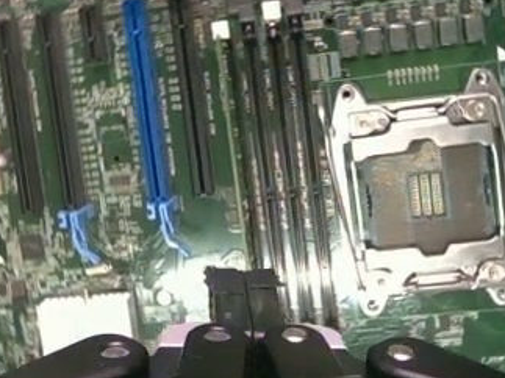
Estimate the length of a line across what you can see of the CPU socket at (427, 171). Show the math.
Actual span ≈ 8.4 cm
Opposite edges: (420, 99), (440, 290)
Span in the image = √((440 − 420)² + (290 − 99)²) = 192 px
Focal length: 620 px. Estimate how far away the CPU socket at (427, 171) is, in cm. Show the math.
Distance from the camera = focal length × actual span ÷ span in the image = 620 × 8.4 ÷ 192 = 27.1 cm
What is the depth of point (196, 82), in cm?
27.1
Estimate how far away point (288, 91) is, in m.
0.27
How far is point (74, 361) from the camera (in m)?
0.10
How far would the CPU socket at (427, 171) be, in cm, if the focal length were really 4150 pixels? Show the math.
Distance from the camera = focal length × actual span ÷ span in the image = 4150 × 8.4 ÷ 192 = 181.6 cm
